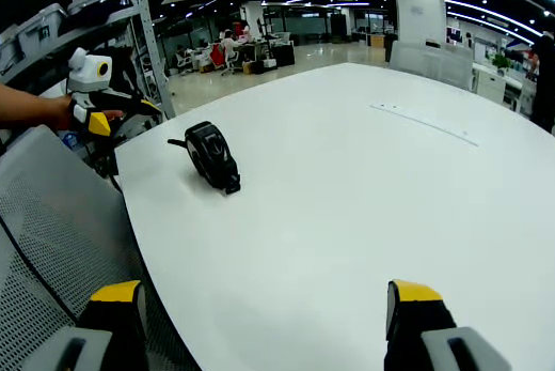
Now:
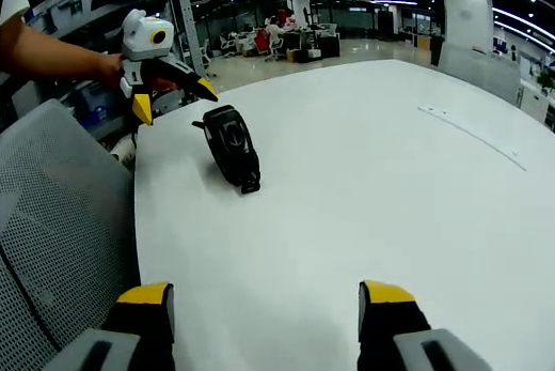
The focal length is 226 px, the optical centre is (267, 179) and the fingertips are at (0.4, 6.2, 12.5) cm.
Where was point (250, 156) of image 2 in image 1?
[229, 162]
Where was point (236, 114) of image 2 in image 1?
[214, 128]
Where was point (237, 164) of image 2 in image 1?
[219, 170]
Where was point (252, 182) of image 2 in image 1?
[233, 183]
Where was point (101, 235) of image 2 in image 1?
[104, 247]
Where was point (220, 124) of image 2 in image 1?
[202, 137]
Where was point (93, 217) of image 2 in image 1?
[93, 231]
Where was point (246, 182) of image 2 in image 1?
[228, 184]
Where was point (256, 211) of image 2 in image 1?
[240, 207]
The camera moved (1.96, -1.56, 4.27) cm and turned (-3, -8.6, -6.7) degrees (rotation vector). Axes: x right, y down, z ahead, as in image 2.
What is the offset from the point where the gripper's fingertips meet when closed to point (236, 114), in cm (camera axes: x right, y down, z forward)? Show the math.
Same point in image 1: (214, 128)
Lens distortion: small
Corrected for the turn = (214, 128) rotated by (3, 8.6, 6.7) degrees = (255, 113)
Disparity in x = 255 - 236 = 19 px
Pixels from centre = 255 - 267 = -12 px
Depth = (focal length · move right - pixels from centre · move ahead) / disparity = (226 · 1.96 - (-12) · 4.27) / 19 = (442.96 - (-51.24)) / 19 = 494.2 / 19 = 26.0 cm
Right of the camera ≈ -3.7 cm
Down from the camera ≈ -7.7 cm
Offset = (right, down, depth) - fingertips = (-3.7, -7.7, 26.0) - (0.4, 6.2, 12.5) = (-4.1, -13.9, 13.5) cm
If I closed now, would that point be between the fingertips? no
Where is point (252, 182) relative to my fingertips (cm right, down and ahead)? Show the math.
Same point in image 1: (233, 183)
Lens distortion: small
Corrected for the turn = (233, 183) rotated by (3, 8.6, 6.7) degrees = (268, 169)
Disparity in x = 268 - 252 = 16 px
Pixels from centre = 268 - 267 = 1 px
Depth = (focal length · move right - pixels from centre · move ahead) / disparity = (226 · 1.96 - 1 · 4.27) / 16 = (442.96 - 4.27) / 16 = 438.69 / 16 = 27.4 cm
Right of the camera = (x - centre x) · depth / focal length = (252 - 267) · 27.4 / 226 = -1.8 cm
Down from the camera = (y - centre y) · depth / focal length = (182 - 179) · 27.4 / 226 = 0.4 cm
Offset = (right, down, depth) - fingertips = (-1.8, 0.4, 27.4) - (0.4, 6.2, 12.5) = (-2.2, -5.8, 14.9) cm
If I closed now, would that point be between the fingertips? no
